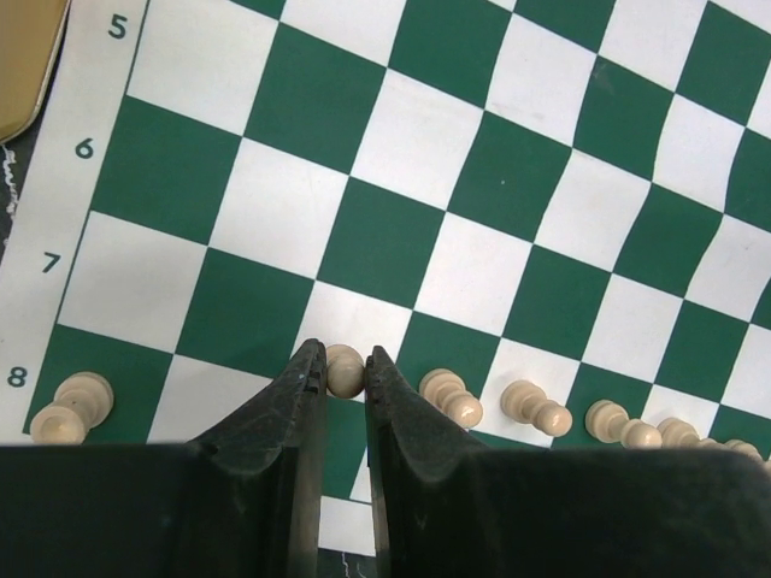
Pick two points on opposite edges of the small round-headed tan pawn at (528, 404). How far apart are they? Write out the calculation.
Real size: about 2.8 cm
Edges: (503, 391), (570, 425)
Size in the image = sqrt((570 - 503)^2 + (425 - 391)^2) = 75 px
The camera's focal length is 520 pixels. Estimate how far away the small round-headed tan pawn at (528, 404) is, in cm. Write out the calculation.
Depth = focal length * real size / size in the image = 520 * 2.8 / 75 = 19.4 cm
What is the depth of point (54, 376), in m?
0.16
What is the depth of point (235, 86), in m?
0.16
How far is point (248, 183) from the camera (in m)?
0.17
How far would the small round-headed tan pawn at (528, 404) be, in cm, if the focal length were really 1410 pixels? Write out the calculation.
Depth = focal length * real size / size in the image = 1410 * 2.8 / 75 = 52.6 cm
